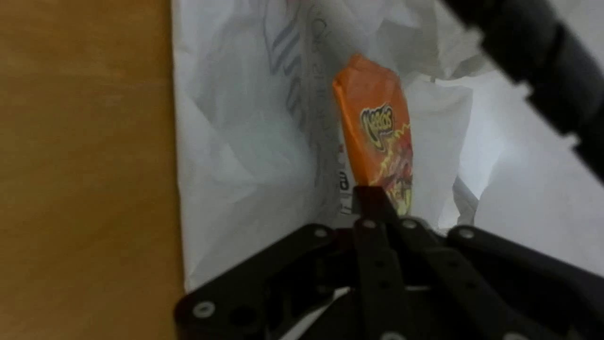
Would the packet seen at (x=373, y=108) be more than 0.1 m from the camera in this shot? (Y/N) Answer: Y
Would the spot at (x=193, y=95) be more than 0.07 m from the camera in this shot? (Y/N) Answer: Y
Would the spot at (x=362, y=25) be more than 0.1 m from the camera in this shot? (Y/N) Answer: Y
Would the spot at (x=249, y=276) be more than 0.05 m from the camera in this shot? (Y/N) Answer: Y
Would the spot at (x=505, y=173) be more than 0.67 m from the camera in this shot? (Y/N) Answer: N
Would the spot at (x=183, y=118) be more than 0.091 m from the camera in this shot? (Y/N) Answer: Y
